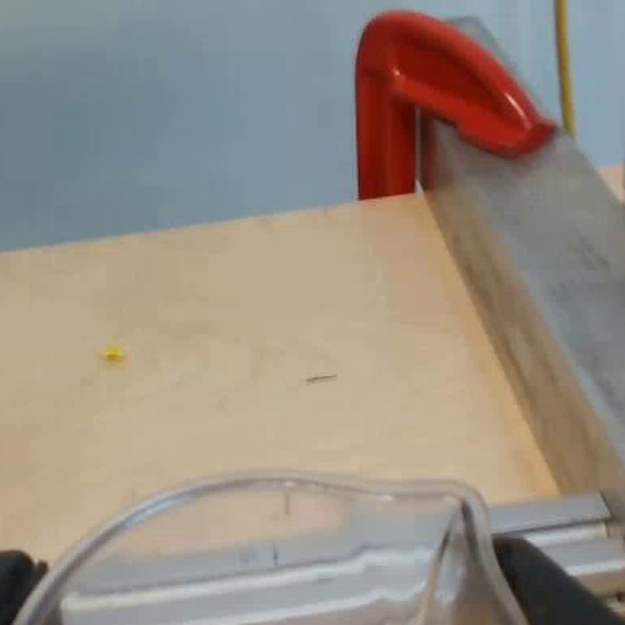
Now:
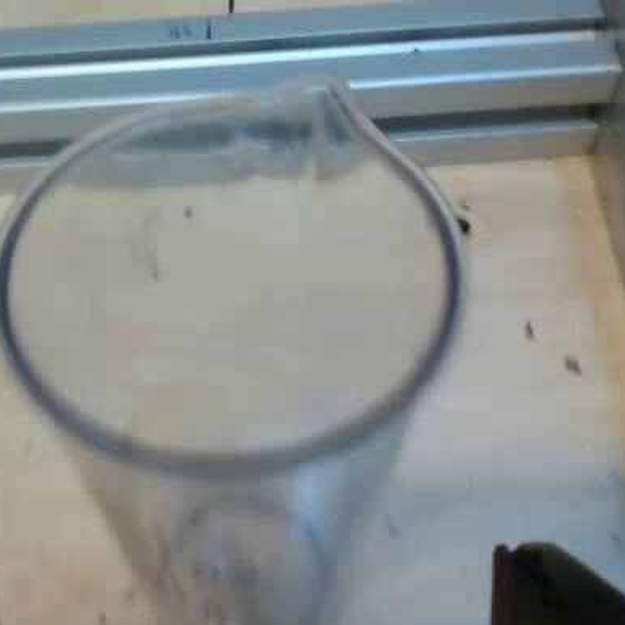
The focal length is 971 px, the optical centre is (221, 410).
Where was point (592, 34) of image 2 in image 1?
[603, 530]
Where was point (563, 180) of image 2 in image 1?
out of view
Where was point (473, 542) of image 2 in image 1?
out of view
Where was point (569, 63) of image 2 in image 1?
[588, 560]
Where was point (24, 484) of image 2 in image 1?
out of view
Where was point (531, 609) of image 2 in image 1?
on the gripper
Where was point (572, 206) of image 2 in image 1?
out of view
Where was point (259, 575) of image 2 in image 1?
out of view
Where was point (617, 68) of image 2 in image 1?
out of view
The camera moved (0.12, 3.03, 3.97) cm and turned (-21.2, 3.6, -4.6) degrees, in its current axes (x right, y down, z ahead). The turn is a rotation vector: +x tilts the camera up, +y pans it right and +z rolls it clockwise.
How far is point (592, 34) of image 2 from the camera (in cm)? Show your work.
Match in image 1: (603, 530)
Lens distortion: small
Without the rotation = (603, 530) rotated by (21.2, -3.6, 4.6) degrees = (543, 195)
Parallax in y = 195 - 34 = 161 px
Pixels from centre = 195 - 410 = -215 px
Depth = (focal length · move down - pixels from centre · move ahead) / parallax = (971 · 3.03 - (-215) · 3.97) / 161 = (2942.13 - (-853.55)) / 161 = 3795.68 / 161 = 23.6 cm
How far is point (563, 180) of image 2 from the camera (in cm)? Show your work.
Match in image 1: out of view, so can't triangulate
Depth ≈ 25.6 cm
